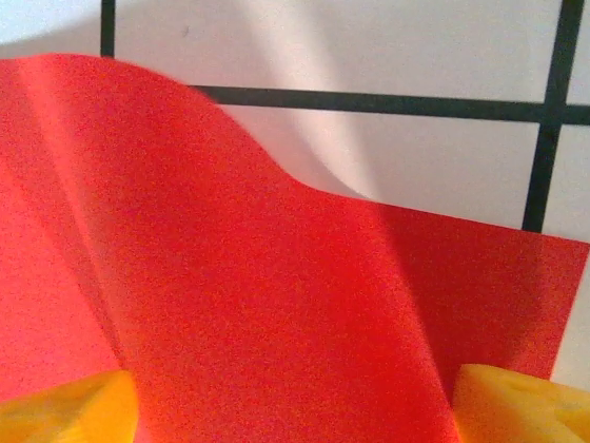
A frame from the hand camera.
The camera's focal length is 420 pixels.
Question: For my depth test, please say which of the surface at (53,377) and the surface at (380,273) is the farther object.
Answer: The surface at (53,377).

Question: Tell me if the surface at (394,104) is beyond 40 mm from the camera. Write 1 for yes and 0 for no.
Answer: 1

Question: Could you estimate how far the surface at (321,292) is from the camera?
Answer: About 95 mm.

Question: Distance of the surface at (11,26) from the lens?
Answer: About 105 mm.

